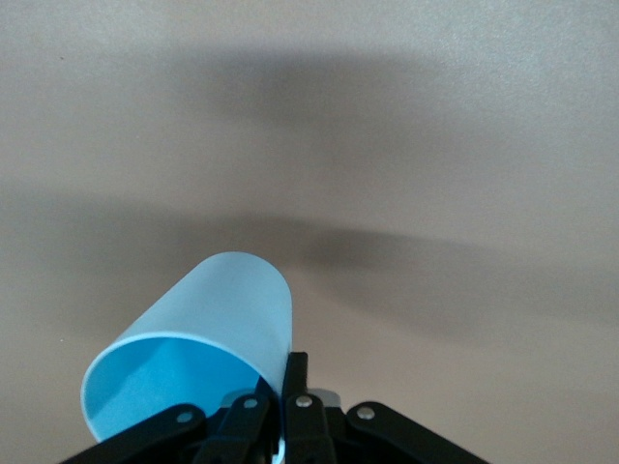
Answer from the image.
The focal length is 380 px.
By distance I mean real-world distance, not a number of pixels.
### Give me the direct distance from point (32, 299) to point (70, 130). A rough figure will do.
18 cm

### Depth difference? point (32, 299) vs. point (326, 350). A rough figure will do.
4 cm farther.

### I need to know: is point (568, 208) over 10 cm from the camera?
yep

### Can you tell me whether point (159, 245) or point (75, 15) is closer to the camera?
Point (75, 15), it seems.

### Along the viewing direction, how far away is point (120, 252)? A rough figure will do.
The camera is 29 cm from point (120, 252).

